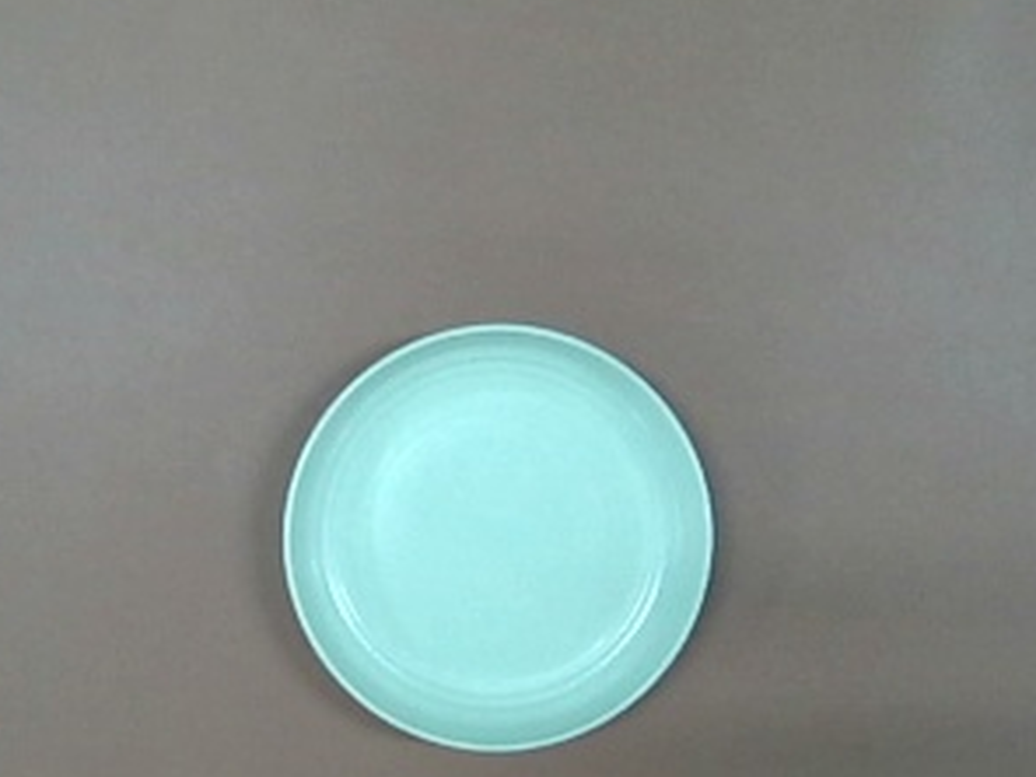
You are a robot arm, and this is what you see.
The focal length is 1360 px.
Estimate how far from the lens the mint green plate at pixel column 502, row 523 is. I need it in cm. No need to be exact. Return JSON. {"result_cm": 65}
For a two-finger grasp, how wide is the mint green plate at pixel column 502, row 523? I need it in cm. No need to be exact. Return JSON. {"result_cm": 20}
